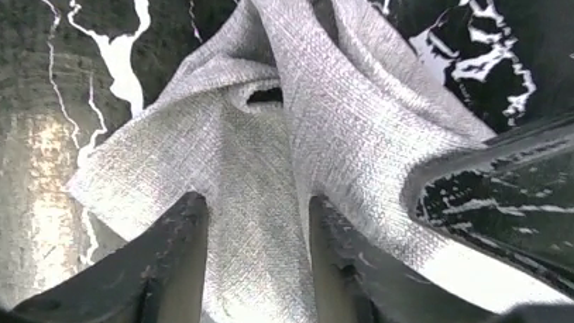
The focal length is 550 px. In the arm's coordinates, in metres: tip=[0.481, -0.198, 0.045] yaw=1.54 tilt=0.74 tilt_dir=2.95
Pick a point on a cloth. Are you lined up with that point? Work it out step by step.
Cloth: pixel (365, 114)
Where the gripper would land if it went straight down: (252, 194)
Gap right in the image ≈ 0.024 m
Gap up in the image ≈ 0.028 m
Image right, in the arm's axes = (cos(yaw), sin(yaw)) = (cos(1.54), sin(1.54)) = (0.031, 1.000)
Image up, in the arm's axes = (-sin(yaw), cos(yaw)) = (-1.000, 0.031)
Move = gap right × image right + gap up × image up = 0.024 × (0.031, 1.000) + 0.028 × (-1.000, 0.031) = (-0.027, 0.025) m
Goal = tip + move = (0.481, -0.198) + (-0.027, 0.025) = (0.454, -0.173) m
Length of the move = √((-0.027)² + 0.025²) = 0.037 m
Lined up (within 0.02 m)? 0.037 ≥ 0.02, so no
